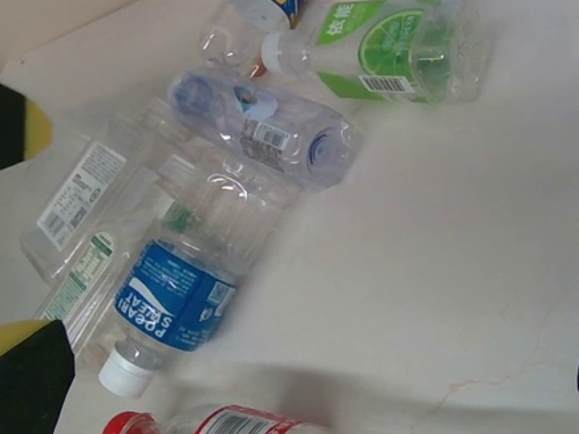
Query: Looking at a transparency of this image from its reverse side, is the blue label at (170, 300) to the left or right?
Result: right
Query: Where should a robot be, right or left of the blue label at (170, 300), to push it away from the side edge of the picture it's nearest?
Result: left
